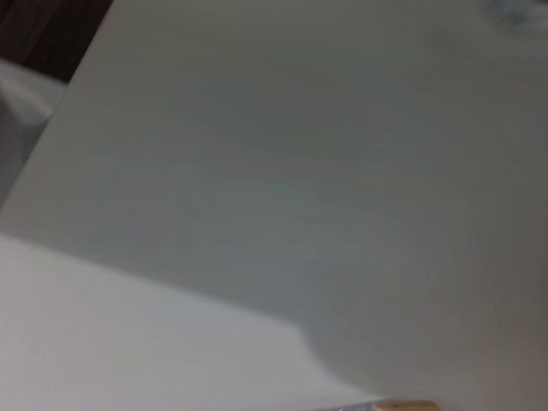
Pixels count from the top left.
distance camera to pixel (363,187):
0.265 m.
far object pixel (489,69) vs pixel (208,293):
Pixel (489,69).
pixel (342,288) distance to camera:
0.252 m.
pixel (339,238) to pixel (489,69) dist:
0.127 m.
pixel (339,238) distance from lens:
0.258 m.
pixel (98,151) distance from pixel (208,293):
0.089 m.
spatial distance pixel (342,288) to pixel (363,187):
0.053 m.
